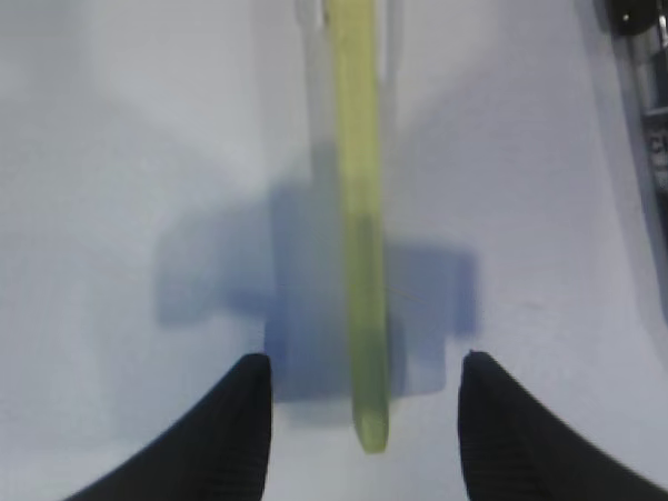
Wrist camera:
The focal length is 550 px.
wrist cam says up or down from the gripper axis for the yellow-green pen?
up
how far till the fingertips are even with the yellow-green pen
Report lengths in cm.
1.4
Give the lateral move that would center the gripper on the yellow-green pen. Report lengths in cm. Count right as positive.
-0.3
